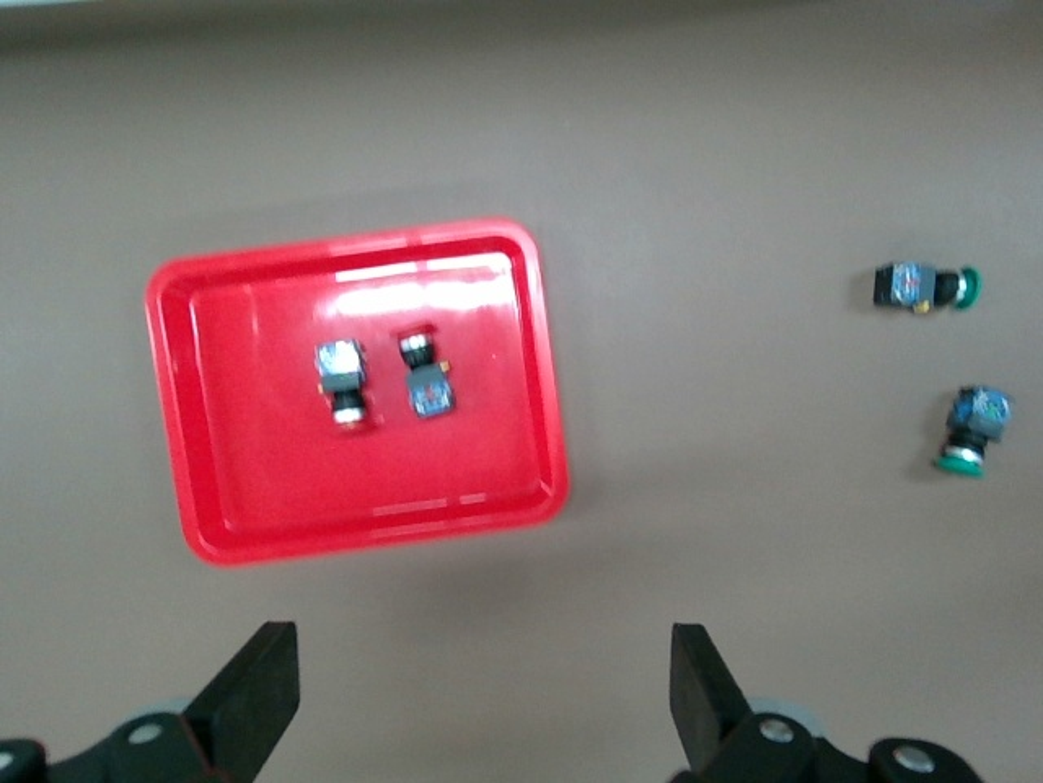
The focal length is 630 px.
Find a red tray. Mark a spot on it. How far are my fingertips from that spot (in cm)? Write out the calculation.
Where the fingertips would meet: at (486, 637), depth ≈ 16.4 cm
Red tray: at (538, 376), depth ≈ 53.9 cm
Ahead = object depth − fingertip depth = 53.9 − 16.4 = 37.5 cm
Right of the fingertips ≈ 2.1 cm
Down from the fingertips ≈ -8.2 cm
Distance = √(ahead² + right² + down²) = √(37.5² + 2.1² + (-8.2)²) = 38.4 cm
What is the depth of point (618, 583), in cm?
57.9
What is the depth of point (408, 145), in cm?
55.0
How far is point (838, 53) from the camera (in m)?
0.558
